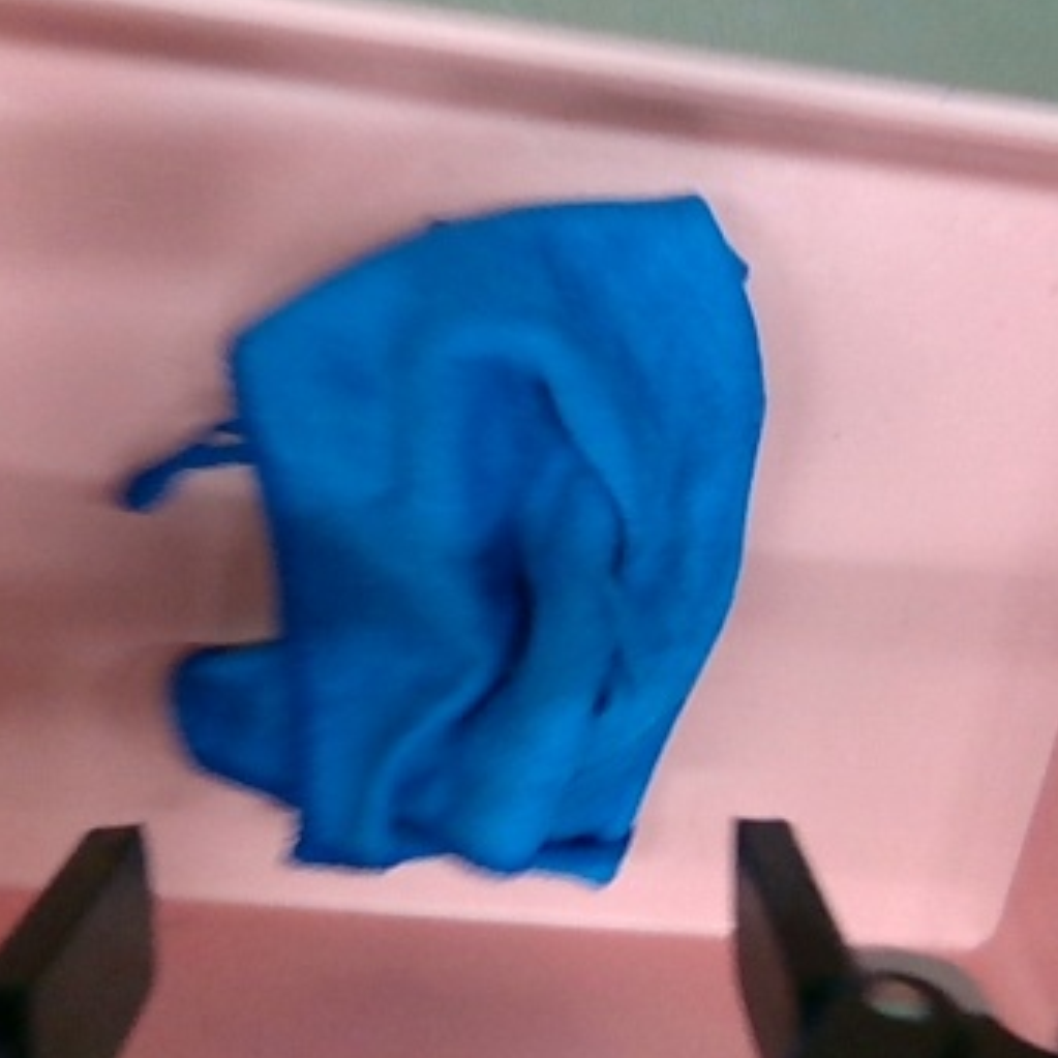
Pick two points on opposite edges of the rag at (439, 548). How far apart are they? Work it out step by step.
True size: about 14.7 cm
Endpoints: (422, 858), (457, 223)
Size in the image = sqrt((457 - 422)^2 + (858 - 223)^2) = 636 px
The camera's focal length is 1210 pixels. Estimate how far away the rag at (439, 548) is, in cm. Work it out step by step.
Depth = focal length * true size / size in the image = 1210 * 14.7 / 636 = 28.0 cm
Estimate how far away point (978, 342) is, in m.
0.287
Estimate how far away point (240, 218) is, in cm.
26.7
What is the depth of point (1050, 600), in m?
0.309
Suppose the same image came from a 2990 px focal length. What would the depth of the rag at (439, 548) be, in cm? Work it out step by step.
Depth = focal length * true size / size in the image = 2990 * 14.7 / 636 = 69.1 cm
